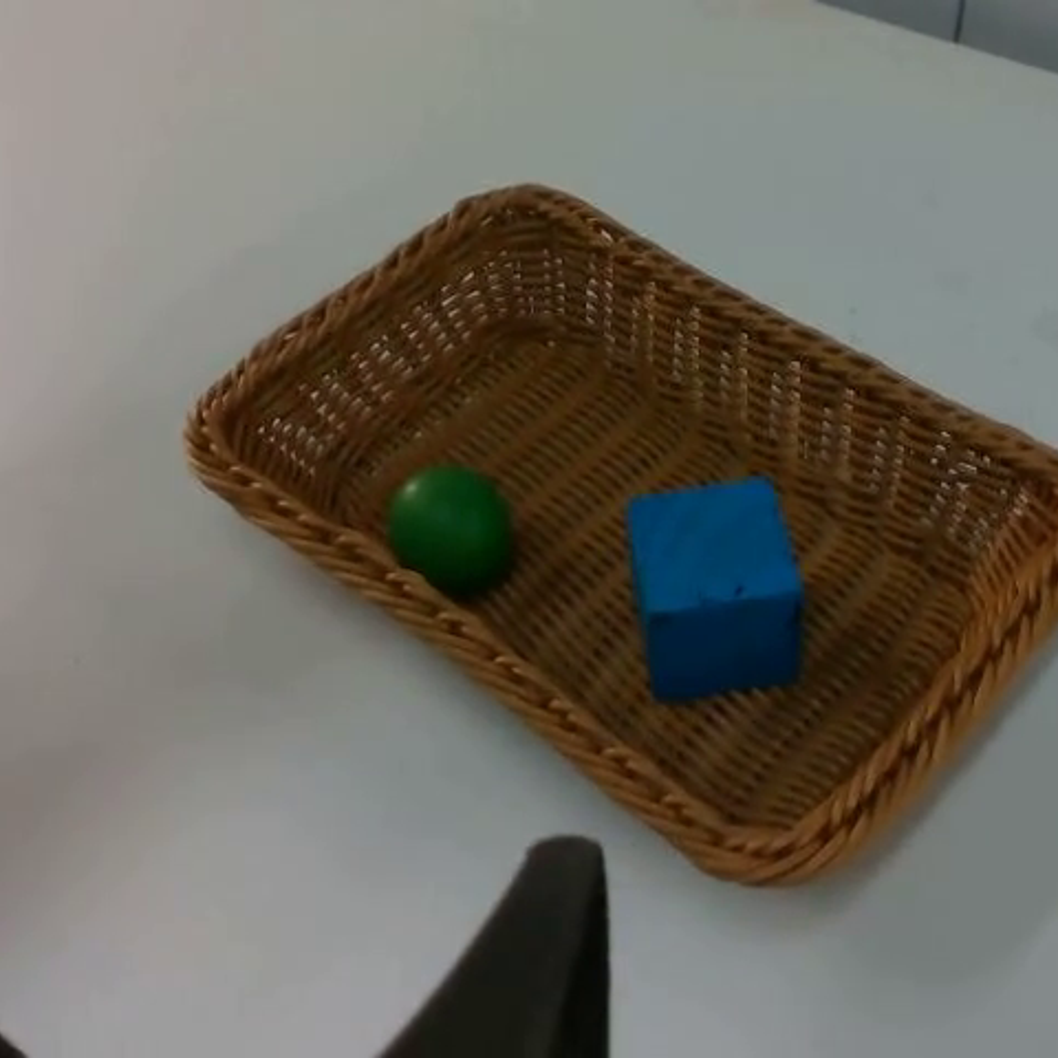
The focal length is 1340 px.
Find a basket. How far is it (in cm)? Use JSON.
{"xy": [527, 342], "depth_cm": 57.6}
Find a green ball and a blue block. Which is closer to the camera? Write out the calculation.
Green ball: pixel (450, 516), depth ≈ 46.5 cm
Blue block: pixel (719, 589), depth ≈ 42.1 cm
Compare the depths: 42.1 < 46.5
Answer: blue block
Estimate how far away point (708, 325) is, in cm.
51.8
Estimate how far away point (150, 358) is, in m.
0.592
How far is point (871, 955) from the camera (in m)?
0.410
